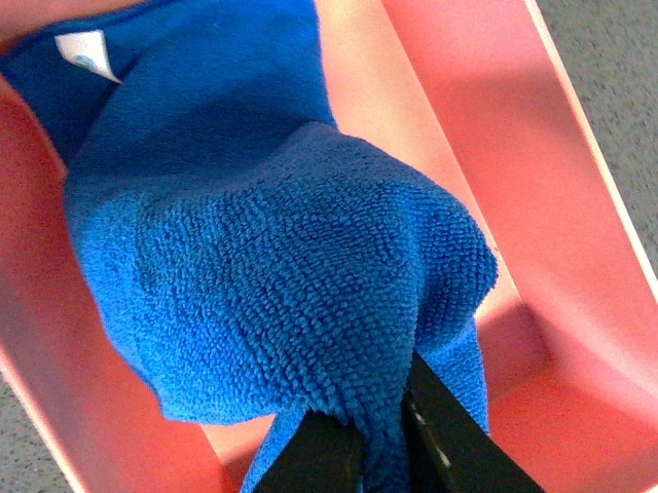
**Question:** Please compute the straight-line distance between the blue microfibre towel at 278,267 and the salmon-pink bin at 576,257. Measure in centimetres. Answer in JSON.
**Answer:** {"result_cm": 16.6}

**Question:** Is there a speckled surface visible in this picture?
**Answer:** Yes, a speckled grey surface shows at the edges of the picture.

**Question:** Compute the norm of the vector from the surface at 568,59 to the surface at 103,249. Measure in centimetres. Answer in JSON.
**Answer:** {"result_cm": 28.8}

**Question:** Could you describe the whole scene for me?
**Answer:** A crumpled blue cloth with a small white tag is in and above a salmon-pink container, which sits on a speckled grey surface. Dark gripper fingers at the bottom of the view appear to be holding part of the cloth.

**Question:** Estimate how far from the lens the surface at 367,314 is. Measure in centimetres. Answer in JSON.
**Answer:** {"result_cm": 7.5}

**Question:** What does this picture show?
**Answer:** It shows a dark gripper at a crumpled blue cloth over a salmon-pink container on a speckled grey surface.

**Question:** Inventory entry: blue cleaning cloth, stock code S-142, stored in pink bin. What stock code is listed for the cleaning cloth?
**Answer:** The listed stock code is S-142.

